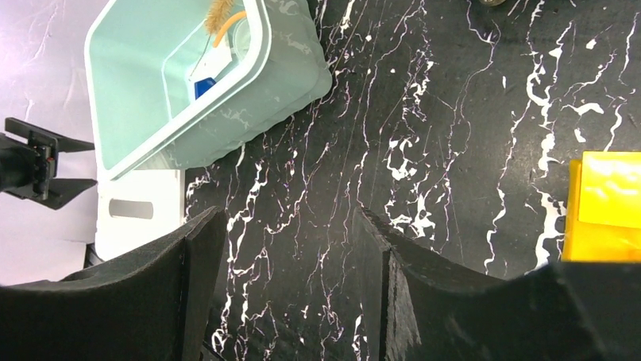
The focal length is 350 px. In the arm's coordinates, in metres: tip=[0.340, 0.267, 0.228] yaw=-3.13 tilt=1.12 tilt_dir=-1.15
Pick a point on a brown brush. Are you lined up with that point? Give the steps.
Brown brush: at (225, 3)
Spot straight below the gripper: (438, 210)
Offset right in the image ~ -0.223 m
Offset up in the image ~ 0.254 m
Image right, in the arm's axes = (cos(yaw), sin(yaw)) = (cos(-3.13), sin(-3.13)) = (-1.000, -0.012)
Image up, in the arm's axes = (-sin(yaw), cos(yaw)) = (0.012, -1.000)
Move = offset right * image right + offset up * image up = -0.223 * (-1.000, -0.012) + 0.254 * (0.012, -1.000) = (0.226, -0.251) m
Target = tip + move = (0.340, 0.267) + (0.226, -0.251) = (0.566, 0.016) m
Distance to move = sqrt(0.226**2 + (-0.251)**2) = 0.338 m
Lined up (within 0.02 m)? 0.338 >= 0.02, so no
